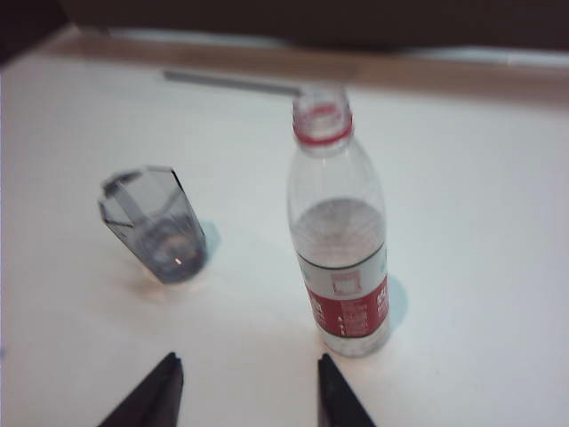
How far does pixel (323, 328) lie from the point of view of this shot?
32.9 centimetres.

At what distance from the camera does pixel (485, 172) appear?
46.0 centimetres.

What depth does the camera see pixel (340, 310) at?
29.2 centimetres.

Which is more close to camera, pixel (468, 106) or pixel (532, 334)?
Pixel (532, 334).

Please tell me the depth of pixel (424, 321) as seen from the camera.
35.6 centimetres.

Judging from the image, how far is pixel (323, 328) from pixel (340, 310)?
4.5 centimetres.

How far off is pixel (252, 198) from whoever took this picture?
50.6 centimetres.

